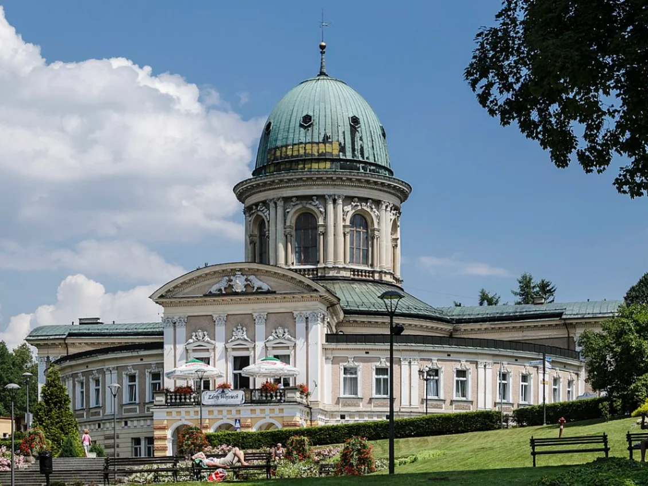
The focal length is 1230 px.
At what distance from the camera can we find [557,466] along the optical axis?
38.2 meters

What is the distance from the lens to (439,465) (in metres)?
46.9

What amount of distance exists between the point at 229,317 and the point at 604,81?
154ft

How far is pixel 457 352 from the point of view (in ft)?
254

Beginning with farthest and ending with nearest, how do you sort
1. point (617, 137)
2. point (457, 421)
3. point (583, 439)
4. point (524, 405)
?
point (524, 405), point (457, 421), point (583, 439), point (617, 137)

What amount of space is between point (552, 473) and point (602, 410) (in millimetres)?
26946

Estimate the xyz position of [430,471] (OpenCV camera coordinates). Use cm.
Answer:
(371, 792, 4285)

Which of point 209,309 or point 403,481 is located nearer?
point 403,481

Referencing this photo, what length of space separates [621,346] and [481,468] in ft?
72.1

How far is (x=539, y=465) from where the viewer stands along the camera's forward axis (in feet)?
139

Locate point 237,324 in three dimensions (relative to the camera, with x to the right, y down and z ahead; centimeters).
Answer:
(-525, 494, 7468)

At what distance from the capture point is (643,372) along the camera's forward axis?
62.8 m

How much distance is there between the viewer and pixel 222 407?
69.7 m

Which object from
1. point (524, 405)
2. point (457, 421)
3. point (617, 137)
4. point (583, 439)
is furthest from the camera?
point (524, 405)

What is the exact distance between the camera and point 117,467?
50.5m

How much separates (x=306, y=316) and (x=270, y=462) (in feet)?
86.4

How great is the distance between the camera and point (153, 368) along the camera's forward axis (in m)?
79.6

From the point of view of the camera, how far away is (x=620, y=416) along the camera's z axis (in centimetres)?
6241

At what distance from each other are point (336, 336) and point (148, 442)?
13882mm

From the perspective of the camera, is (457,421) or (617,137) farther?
(457,421)

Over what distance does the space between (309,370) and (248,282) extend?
6.46 metres

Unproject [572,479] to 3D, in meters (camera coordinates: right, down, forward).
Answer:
(5.96, 5.67, 29.64)

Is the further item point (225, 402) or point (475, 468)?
point (225, 402)
